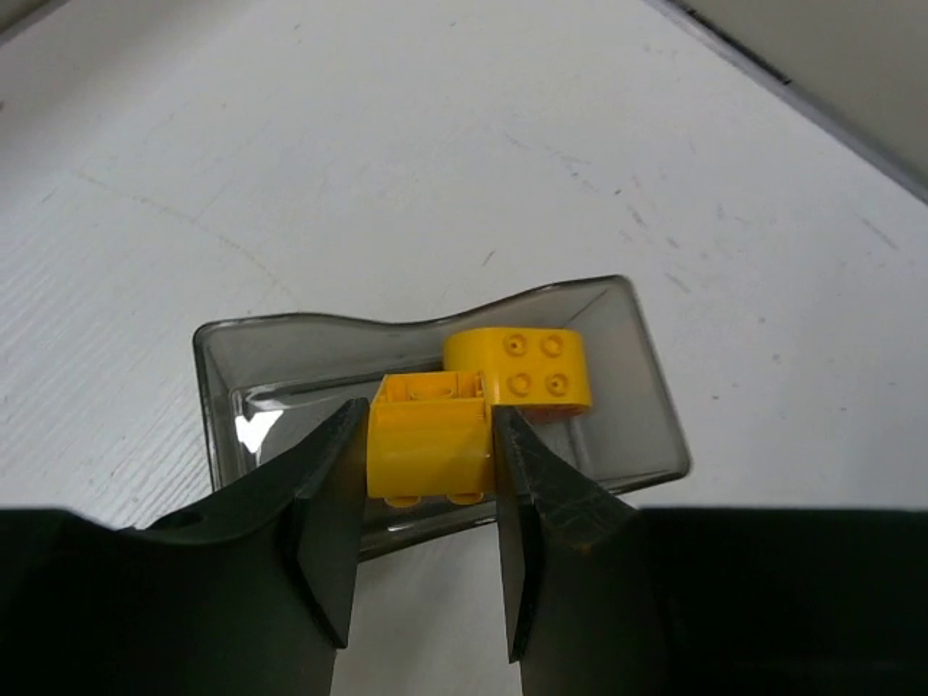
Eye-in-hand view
how far is the yellow lego seen at (429,448) away from the gripper tips
Answer in a sentence. Answer: The straight-line distance between the gripper tips and the yellow lego seen at (429,448) is 1.5 cm.
